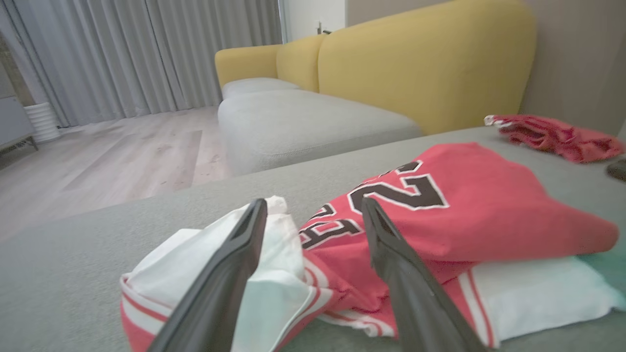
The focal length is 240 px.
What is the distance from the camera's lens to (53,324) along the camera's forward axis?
173 mm

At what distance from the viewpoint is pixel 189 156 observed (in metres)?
1.59

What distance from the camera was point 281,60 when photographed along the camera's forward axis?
2330 mm

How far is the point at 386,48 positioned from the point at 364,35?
206mm

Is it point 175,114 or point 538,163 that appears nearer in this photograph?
point 538,163

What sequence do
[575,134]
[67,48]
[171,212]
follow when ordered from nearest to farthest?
[171,212] → [575,134] → [67,48]

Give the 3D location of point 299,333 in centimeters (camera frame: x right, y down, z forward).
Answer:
(-0.9, 9.9, 16.0)

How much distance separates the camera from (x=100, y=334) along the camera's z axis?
16.5 centimetres

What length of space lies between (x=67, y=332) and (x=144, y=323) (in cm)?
9.4

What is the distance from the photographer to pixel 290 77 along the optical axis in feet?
7.00

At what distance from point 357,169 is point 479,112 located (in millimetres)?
583

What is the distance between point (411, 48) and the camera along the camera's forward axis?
31.21 inches

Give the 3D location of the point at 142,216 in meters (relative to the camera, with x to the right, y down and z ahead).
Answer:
(-0.219, 0.039, 0.302)

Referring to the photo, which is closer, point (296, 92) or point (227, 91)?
point (296, 92)

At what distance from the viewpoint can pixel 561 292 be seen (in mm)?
173

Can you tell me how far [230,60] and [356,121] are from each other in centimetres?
237.8

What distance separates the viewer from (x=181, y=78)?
3117 mm

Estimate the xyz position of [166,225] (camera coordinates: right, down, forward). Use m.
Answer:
(-0.171, 0.046, 0.276)

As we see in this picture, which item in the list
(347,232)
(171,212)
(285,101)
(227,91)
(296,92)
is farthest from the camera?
(227,91)

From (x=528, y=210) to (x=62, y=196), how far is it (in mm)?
1814

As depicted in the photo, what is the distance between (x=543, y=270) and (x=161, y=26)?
12.732ft

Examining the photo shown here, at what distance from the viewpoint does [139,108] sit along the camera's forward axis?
10.106 feet

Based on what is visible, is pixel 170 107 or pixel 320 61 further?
pixel 170 107
